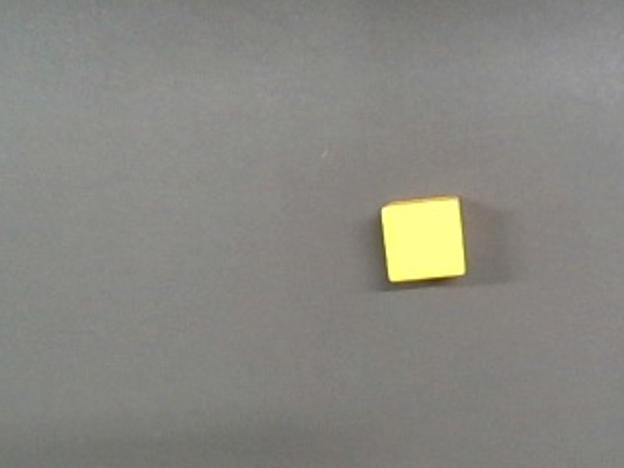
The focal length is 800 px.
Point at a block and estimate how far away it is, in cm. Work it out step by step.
Position in the image: (421, 228)
Endpoints: (420, 200), (427, 278)
Size in pixels = sqrt((427 - 420)^2 + (278 - 200)^2) = 78 px
Actual size: about 5.1 cm
Depth = focal length * actual size / size in pixels = 800 * 5.1 / 78 = 52.3 cm
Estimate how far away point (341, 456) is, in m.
0.60
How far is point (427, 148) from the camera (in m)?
0.56
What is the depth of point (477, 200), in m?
0.56
